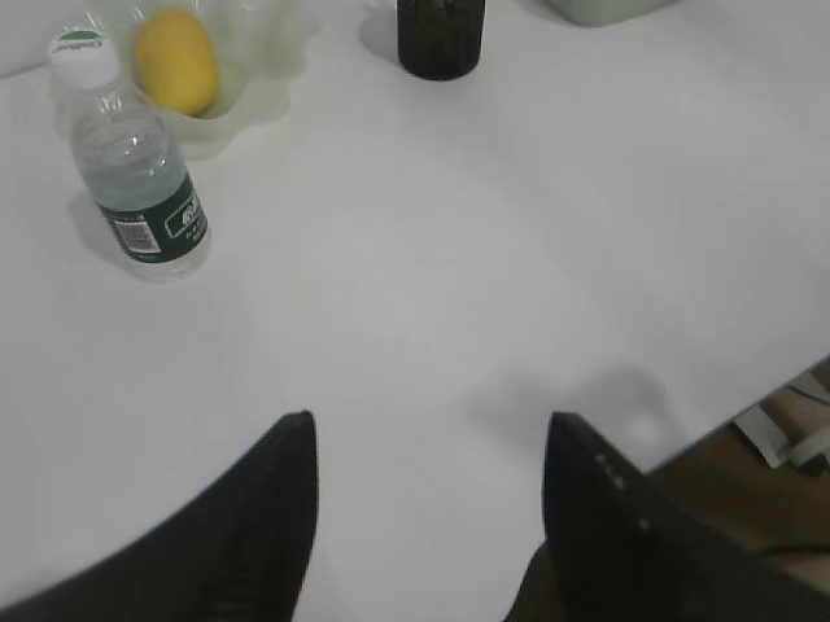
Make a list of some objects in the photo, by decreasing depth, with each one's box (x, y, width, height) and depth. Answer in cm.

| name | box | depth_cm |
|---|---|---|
| pale green bowl | [66, 0, 252, 156] | 59.1 |
| black cylindrical container | [397, 0, 88, 80] | 55.4 |
| yellow lemon | [134, 9, 85, 106] | 50.9 |
| clear plastic water bottle | [49, 31, 161, 251] | 37.5 |

